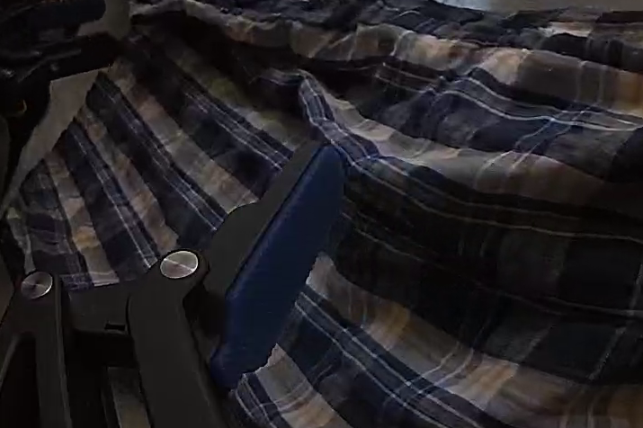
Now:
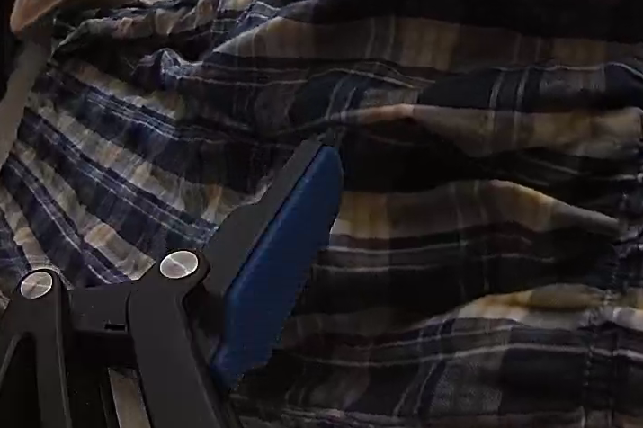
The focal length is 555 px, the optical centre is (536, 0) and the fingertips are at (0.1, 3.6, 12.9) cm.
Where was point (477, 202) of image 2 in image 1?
out of view
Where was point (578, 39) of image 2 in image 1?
out of view
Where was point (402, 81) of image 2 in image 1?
out of view
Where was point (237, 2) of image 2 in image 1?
[426, 55]
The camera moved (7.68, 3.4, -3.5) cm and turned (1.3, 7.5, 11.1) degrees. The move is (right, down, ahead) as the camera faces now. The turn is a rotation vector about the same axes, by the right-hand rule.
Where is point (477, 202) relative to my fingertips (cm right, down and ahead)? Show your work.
Match in image 1: out of view, so can't triangulate
Estimated depth: about 13.7 cm
Right of the camera: about -1.5 cm
Down from the camera: about 5.3 cm
Offset = (right, down, depth) - fingertips = (-1.5, 5.3, 13.7) - (0.1, 3.6, 12.9) = (-1.6, 1.7, 0.8) cm
Between the fingers? maybe
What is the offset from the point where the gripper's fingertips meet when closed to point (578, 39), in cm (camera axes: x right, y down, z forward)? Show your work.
Match in image 1: out of view, so can't triangulate
Estimated depth: about 15.7 cm
Right of the camera = (x - centre x) * depth / focal length = (578 - 536) * 15.7 / 555 = 1.2 cm
Down from the camera = (y - centre y) * depth / focal length = (39 - 0) * 15.7 / 555 = 1.1 cm
Offset = (right, down, depth) - fingertips = (1.2, 1.1, 15.7) - (0.1, 3.6, 12.9) = (1.1, -2.5, 2.8) cm
Between the fingers? no
